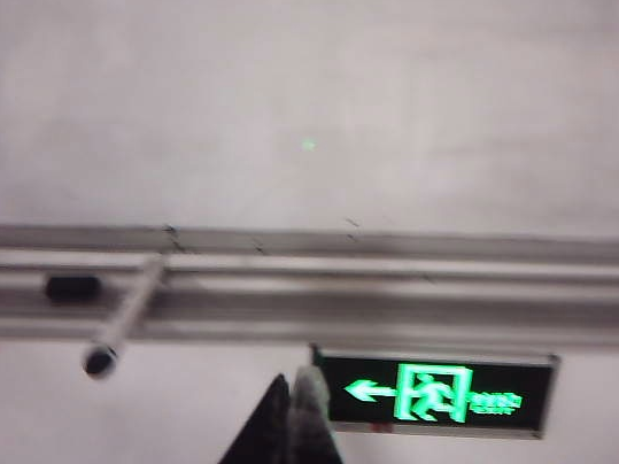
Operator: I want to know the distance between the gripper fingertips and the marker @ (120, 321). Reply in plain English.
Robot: Approximately 9.5 inches.
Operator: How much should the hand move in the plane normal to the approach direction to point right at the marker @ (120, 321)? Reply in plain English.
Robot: Shift 4.7 inches left and 5.7 inches down.
